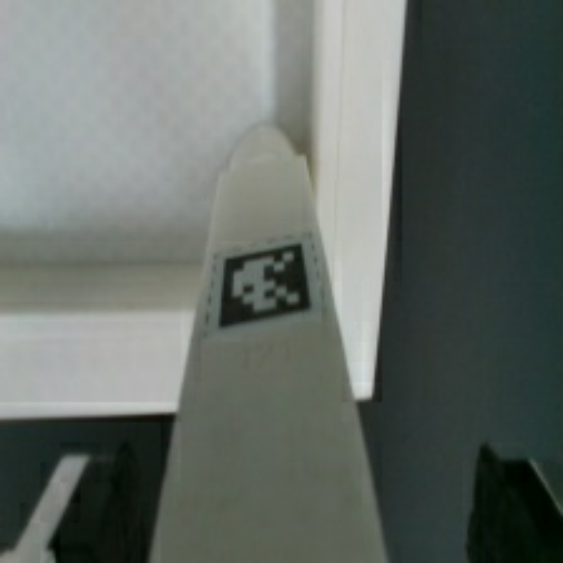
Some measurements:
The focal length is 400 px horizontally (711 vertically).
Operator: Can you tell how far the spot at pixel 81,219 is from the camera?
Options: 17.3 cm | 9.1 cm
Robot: 17.3 cm
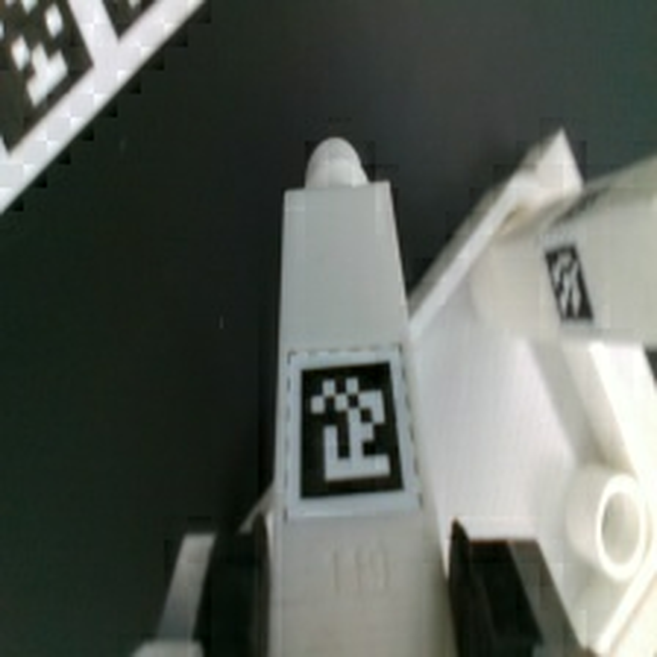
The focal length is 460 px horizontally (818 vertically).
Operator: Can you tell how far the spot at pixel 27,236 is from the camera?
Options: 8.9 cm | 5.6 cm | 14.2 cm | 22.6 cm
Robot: 22.6 cm
